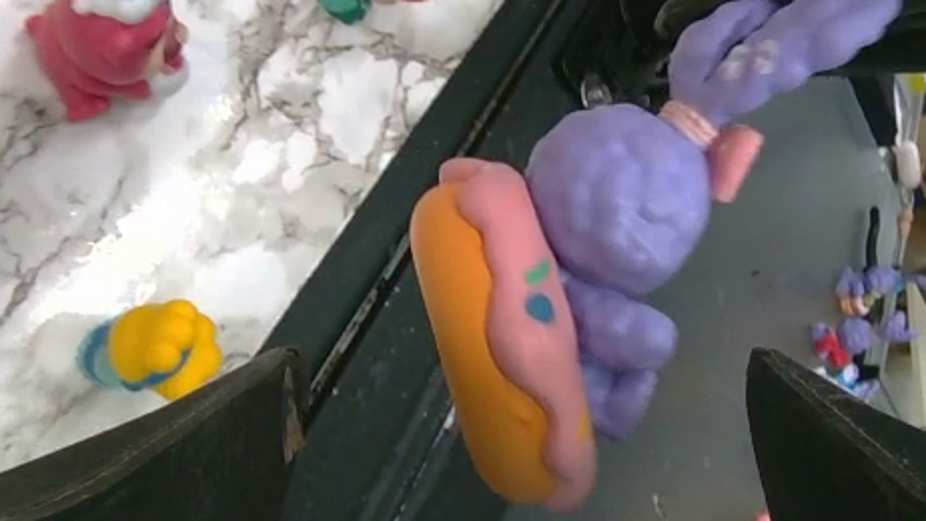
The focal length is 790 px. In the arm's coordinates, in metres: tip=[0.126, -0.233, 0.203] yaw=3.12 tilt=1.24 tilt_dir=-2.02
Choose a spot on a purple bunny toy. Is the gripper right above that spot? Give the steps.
Purple bunny toy: pixel (624, 181)
Spot straight below the gripper: (522, 360)
Gap right in the picture: about -0.016 m, after correcting for the viewing angle (in raw pixels, the point is right of the landing spot)
Gap up in the picture: about 0.026 m
Picture right, in the arm's axes = (cos(yaw), sin(yaw)) = (cos(3.12), sin(3.12)) = (-1.000, 0.022)
Picture up, in the arm's axes = (-sin(yaw), cos(yaw)) = (-0.022, -1.000)
Move = gap right * picture right + gap up * picture up = -0.016 * (-1.000, 0.022) + 0.026 * (-0.022, -1.000) = (0.015, -0.026) m
Target = tip + move = (0.126, -0.233) + (0.015, -0.026) = (0.141, -0.259) m
Distance to move = sqrt(0.015^2 + (-0.026)^2) = 0.030 m
Lined up (within 0.02 m)? 0.030 >= 0.02, so no
